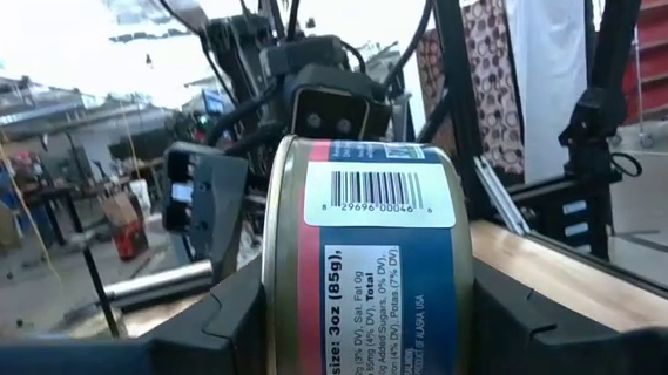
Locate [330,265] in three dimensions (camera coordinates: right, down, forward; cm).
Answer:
(-0.1, 1.6, 7.7)

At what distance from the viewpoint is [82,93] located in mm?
3990

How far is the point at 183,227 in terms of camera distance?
20.9cm

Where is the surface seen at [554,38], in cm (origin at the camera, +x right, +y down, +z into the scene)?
(118.1, -80.0, 206.8)

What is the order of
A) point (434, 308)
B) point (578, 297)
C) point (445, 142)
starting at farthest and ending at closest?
point (445, 142) → point (578, 297) → point (434, 308)

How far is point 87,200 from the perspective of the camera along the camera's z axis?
162.84 inches

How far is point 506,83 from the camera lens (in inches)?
93.65

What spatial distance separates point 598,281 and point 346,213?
43.8cm

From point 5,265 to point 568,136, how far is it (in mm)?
5427

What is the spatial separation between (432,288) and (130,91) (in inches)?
185.40

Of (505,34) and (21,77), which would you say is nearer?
(505,34)

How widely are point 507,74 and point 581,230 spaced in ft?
6.394

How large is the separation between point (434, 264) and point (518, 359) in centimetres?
3.3

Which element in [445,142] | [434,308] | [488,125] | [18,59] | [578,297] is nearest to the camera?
[434,308]

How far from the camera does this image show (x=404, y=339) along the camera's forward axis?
0.077 m

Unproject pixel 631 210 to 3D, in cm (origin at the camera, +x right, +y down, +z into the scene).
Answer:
(177.6, 13.8, 228.8)

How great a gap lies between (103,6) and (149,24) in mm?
446

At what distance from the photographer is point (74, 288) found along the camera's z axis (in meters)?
3.109

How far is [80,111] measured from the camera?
402.1 cm

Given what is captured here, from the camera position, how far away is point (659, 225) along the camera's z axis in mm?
2040

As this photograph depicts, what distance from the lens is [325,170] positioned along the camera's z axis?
0.303 feet

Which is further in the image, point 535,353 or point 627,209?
point 627,209

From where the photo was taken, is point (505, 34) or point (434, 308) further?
point (505, 34)
